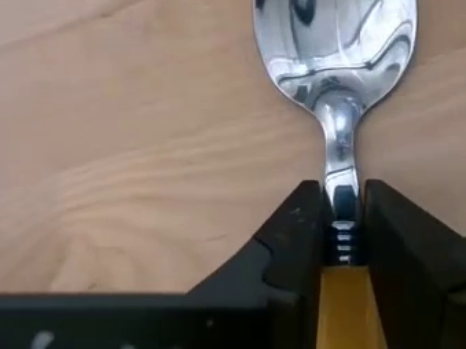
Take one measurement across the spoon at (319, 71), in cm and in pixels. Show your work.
Physical size ≈ 3.7 cm
Endpoints: (267, 71), (404, 71)
Size in pixels = 404 − 267 = 137 px
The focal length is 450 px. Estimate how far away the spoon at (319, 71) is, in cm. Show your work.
Depth = focal length × physical size ÷ size in pixels = 450 × 3.7 ÷ 137 = 12.2 cm
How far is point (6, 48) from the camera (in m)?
0.17
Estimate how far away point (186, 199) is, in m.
0.13
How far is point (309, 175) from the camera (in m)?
0.12
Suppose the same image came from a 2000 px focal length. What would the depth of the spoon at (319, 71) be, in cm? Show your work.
Depth = focal length × physical size ÷ size in pixels = 2000 × 3.7 ÷ 137 = 54.0 cm
